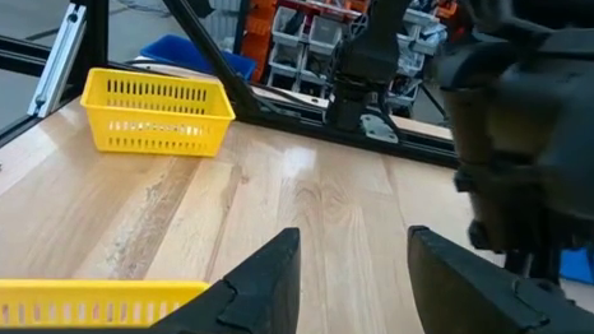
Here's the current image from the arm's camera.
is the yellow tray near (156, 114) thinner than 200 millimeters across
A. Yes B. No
A

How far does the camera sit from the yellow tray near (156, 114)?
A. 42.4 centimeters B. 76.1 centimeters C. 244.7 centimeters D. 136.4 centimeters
A

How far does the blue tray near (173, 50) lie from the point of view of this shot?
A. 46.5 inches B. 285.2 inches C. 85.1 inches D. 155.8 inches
C

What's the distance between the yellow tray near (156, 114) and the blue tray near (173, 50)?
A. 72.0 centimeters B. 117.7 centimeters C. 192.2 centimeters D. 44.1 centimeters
C

